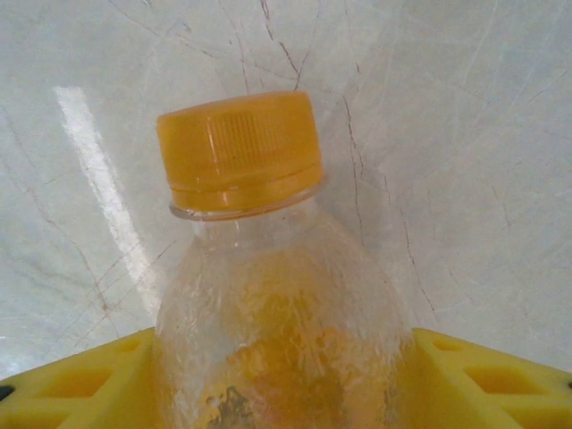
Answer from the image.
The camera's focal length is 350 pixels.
distance from the surface at 14,58 to the surface at 165,282? [cm] No need to be exact. Tell me briefly.
8 cm

quick q: the surface at 14,58 farther from cam than the surface at 165,282?
No.

The surface at 157,407 is how far from the camera? [cm] No need to be exact. Answer in a sentence.
It's 8 cm away.

Depth estimate for the surface at 412,277, please. [cm] No need to be exact. Answer in a sentence.
The surface at 412,277 sits about 13 cm away.

Please tell me the depth of the surface at 359,359 as seen from the camera. [cm] No need to be exact. Answer in a sentence.
That's 7 cm.

Camera-to-surface at 481,88 range? [cm] No need to be exact. Tell me briefly.
Depth: 10 cm.

